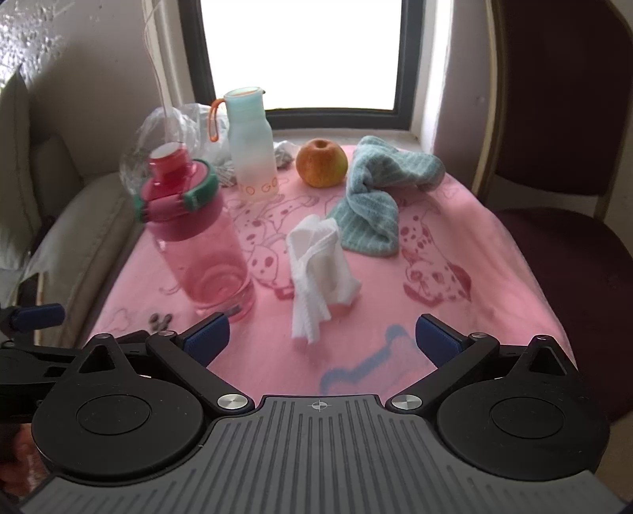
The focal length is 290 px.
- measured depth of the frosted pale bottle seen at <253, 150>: 368 millimeters
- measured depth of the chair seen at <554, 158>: 349 millimeters
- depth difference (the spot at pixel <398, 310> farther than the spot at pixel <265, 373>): 39 millimeters
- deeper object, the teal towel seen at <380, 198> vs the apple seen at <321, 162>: The apple
